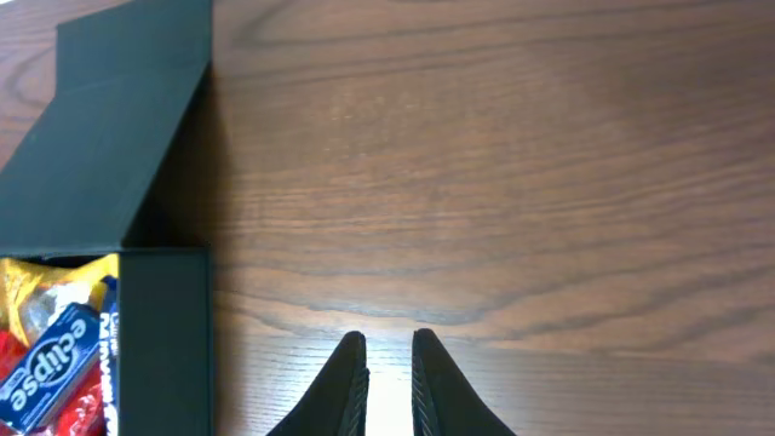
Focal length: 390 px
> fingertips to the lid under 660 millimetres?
yep
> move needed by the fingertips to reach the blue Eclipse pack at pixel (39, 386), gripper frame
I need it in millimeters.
231 millimetres left / 141 millimetres down / 116 millimetres forward
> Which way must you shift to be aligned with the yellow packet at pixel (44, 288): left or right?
left
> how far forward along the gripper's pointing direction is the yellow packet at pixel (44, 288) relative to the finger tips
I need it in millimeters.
182 millimetres
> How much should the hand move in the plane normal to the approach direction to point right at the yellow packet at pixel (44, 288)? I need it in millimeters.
269 millimetres left / 109 millimetres down
